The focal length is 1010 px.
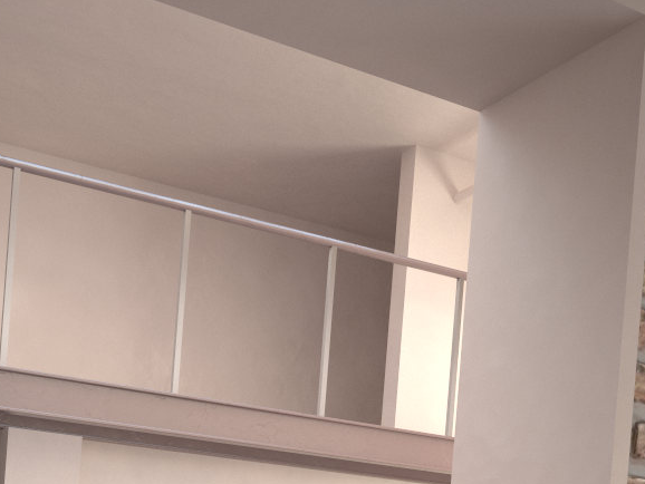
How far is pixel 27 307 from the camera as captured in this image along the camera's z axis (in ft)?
24.4

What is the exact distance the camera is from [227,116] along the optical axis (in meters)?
7.06

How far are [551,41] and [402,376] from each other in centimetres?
517

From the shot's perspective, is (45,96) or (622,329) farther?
(45,96)

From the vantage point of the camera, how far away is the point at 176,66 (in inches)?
255

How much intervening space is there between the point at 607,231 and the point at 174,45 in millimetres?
4877

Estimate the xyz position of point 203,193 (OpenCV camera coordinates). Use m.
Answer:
(-0.92, -0.36, 8.35)

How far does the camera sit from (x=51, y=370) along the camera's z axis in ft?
24.3

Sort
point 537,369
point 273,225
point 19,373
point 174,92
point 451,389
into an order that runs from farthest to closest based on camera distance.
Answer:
1. point 174,92
2. point 451,389
3. point 273,225
4. point 19,373
5. point 537,369

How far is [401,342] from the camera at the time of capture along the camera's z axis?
6.89m

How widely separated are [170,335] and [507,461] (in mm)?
6404

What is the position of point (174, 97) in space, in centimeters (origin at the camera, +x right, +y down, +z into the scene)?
(-92, -85, 685)

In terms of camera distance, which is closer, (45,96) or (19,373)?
(19,373)

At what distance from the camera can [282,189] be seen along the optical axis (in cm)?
817

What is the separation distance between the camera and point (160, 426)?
5.05 metres

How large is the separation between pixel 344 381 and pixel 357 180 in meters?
1.70

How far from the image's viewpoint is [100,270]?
7783mm

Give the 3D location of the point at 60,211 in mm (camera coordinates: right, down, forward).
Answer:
(-1906, -223, 7743)

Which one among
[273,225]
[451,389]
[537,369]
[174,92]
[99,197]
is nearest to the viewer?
[537,369]

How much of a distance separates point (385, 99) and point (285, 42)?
4926mm

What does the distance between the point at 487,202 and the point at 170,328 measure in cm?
621

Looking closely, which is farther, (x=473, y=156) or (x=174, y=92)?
(x=473, y=156)

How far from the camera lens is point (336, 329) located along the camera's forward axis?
8705 millimetres
